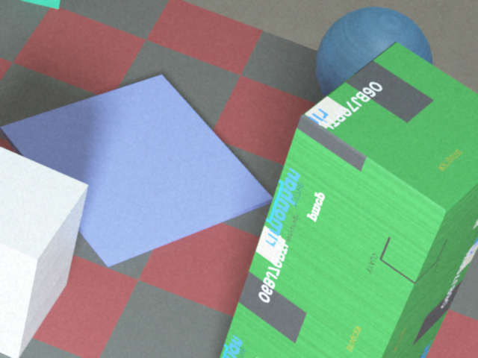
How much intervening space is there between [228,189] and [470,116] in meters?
0.251

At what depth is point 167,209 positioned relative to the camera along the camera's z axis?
2.830 ft

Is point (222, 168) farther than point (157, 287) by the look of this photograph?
Yes

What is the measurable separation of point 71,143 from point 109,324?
12.3cm

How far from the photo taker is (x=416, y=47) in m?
0.913

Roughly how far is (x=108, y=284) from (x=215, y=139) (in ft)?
0.415

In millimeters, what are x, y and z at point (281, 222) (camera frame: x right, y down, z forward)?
(18, 18, 670)

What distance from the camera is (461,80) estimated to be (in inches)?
94.79

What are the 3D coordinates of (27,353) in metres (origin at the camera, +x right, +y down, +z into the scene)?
(-0.101, 0.083, 0.780)

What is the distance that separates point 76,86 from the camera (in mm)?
919

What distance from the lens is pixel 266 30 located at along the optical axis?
2.392 m

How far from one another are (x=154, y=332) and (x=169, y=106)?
0.162m

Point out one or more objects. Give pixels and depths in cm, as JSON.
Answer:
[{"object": "tile", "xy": [140, 167], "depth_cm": 88.1}]

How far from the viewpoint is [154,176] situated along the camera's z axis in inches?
34.57

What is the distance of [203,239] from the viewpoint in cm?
85.8

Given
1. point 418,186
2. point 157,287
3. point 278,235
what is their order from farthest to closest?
1. point 157,287
2. point 278,235
3. point 418,186

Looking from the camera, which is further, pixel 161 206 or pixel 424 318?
pixel 161 206

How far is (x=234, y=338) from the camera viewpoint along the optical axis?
0.725 metres
